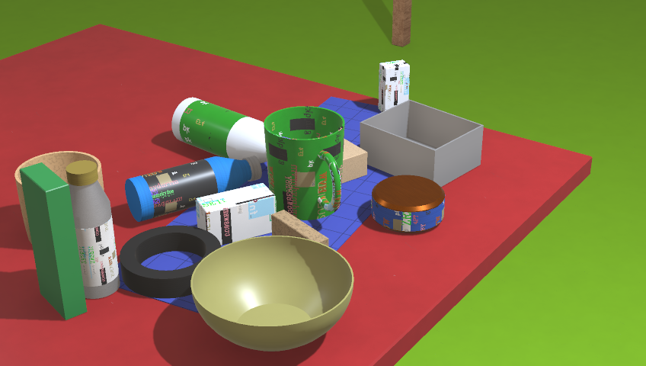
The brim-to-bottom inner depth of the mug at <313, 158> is 10.4 cm.
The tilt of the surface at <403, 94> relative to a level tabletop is 90°.
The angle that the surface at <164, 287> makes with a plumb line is 0°.
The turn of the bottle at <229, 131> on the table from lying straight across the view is 40°.
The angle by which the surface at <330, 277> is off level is 59°.
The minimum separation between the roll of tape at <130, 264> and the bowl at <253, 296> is 3.1 cm.
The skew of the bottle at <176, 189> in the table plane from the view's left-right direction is 31°.
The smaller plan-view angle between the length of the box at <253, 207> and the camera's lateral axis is 26°.
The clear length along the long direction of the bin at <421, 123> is 11.7 cm.
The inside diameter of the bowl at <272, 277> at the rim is 15.2 cm.
